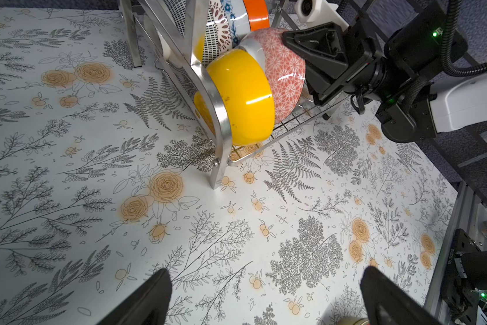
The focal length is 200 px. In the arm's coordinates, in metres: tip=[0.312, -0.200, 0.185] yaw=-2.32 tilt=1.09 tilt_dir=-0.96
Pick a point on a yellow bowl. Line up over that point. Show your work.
Yellow bowl: at (235, 72)
Spot straight below the gripper: (211, 290)
Error right in the image ~ -0.022 m (measured parallel to the ground, though from here the point appears right of the landing spot)
Error up in the image ~ 0.181 m
Image right, in the arm's axes = (cos(yaw), sin(yaw)) = (cos(-2.32), sin(-2.32)) = (-0.681, -0.732)
Image up, in the arm's axes = (-sin(yaw), cos(yaw)) = (0.732, -0.681)
Move = error right * image right + error up * image up = -0.022 * (-0.681, -0.732) + 0.181 * (0.732, -0.681) = (0.147, -0.107) m
New position = tip + move = (0.312, -0.200) + (0.147, -0.107) = (0.459, -0.307) m
Length of the move = sqrt(0.147**2 + (-0.107)**2) = 0.182 m
Already lined up (within 0.02 m)? 0.182 >= 0.02, so no
